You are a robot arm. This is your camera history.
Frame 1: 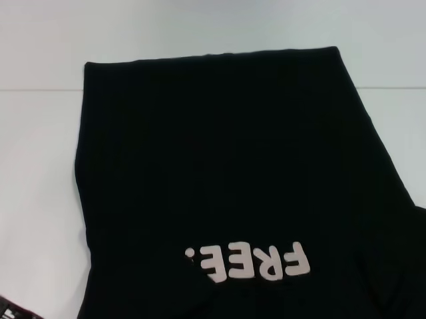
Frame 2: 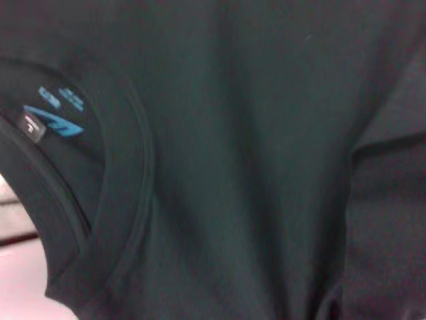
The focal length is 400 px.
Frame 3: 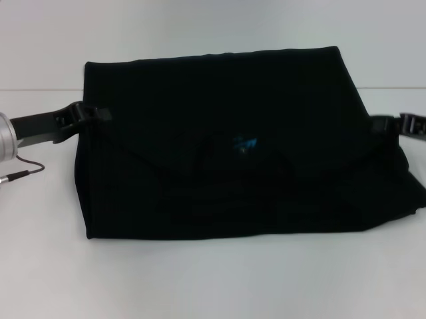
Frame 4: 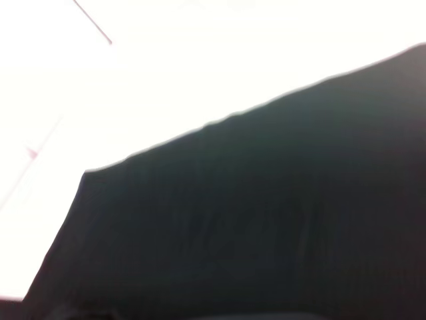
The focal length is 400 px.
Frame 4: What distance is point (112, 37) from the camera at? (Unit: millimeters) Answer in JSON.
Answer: {"estimate_mm": 1130}
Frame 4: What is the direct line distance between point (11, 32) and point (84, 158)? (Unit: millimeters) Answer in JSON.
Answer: {"estimate_mm": 390}
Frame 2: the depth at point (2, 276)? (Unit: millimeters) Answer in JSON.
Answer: {"estimate_mm": 354}
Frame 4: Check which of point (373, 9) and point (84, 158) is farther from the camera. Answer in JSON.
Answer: {"estimate": "point (84, 158)"}
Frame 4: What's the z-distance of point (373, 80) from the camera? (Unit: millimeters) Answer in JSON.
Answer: {"estimate_mm": 415}
